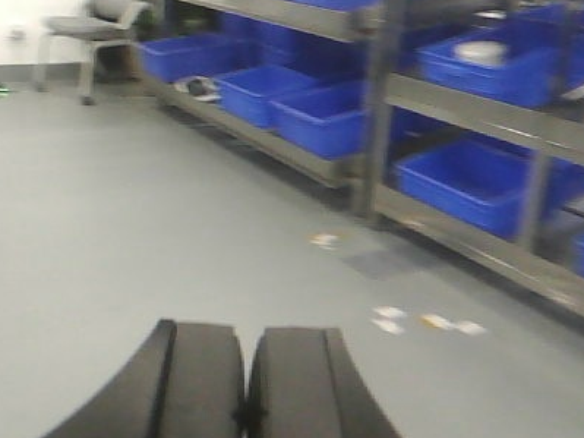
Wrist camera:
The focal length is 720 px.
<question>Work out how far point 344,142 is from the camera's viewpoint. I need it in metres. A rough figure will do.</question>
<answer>Approximately 2.6 m.</answer>
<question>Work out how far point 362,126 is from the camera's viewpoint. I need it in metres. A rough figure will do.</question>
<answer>Approximately 2.6 m.</answer>
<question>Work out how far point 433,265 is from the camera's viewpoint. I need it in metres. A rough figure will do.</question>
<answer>Approximately 2.3 m.</answer>
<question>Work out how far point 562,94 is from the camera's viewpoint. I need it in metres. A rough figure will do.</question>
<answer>Approximately 1.9 m.</answer>
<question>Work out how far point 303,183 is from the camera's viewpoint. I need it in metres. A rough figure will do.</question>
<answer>Approximately 2.9 m.</answer>
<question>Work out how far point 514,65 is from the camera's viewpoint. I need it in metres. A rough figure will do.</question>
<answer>Approximately 2.0 m.</answer>
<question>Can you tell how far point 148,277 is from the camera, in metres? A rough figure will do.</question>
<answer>Close to 2.1 m.</answer>
